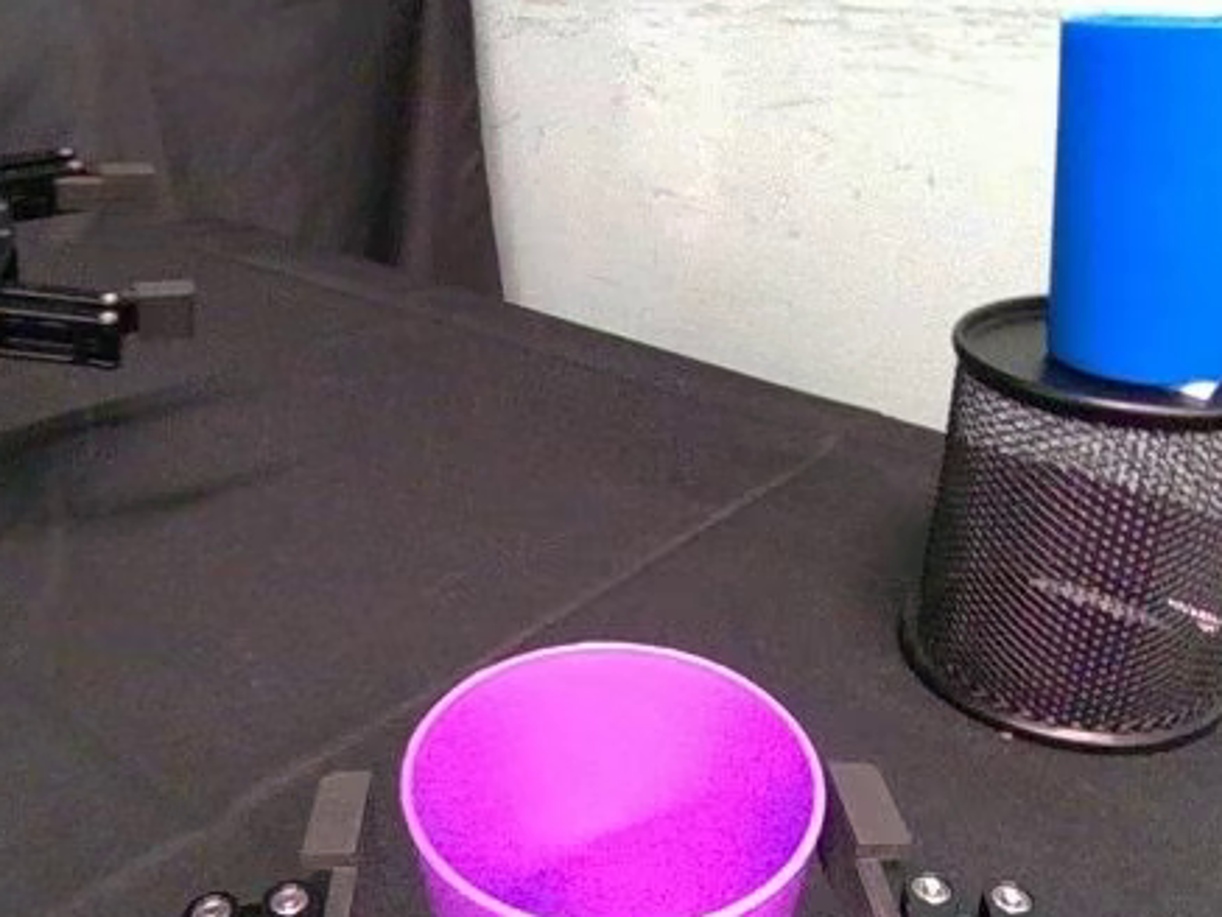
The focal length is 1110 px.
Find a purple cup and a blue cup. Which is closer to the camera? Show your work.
Purple cup: at (611, 798), depth ~ 17.2 cm
Blue cup: at (1195, 127), depth ~ 23.4 cm
Comparison: 17.2 < 23.4
Answer: purple cup
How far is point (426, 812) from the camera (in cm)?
15.3
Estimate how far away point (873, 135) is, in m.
0.740
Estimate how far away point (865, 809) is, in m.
0.148
